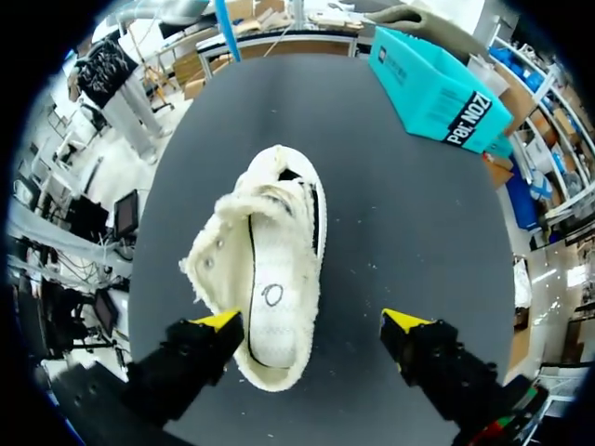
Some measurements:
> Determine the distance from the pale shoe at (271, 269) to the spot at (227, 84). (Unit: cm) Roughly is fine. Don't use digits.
Forty-eight centimetres
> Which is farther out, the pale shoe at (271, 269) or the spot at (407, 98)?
The spot at (407, 98)
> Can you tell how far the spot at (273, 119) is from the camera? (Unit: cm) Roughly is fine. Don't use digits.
Thirty centimetres
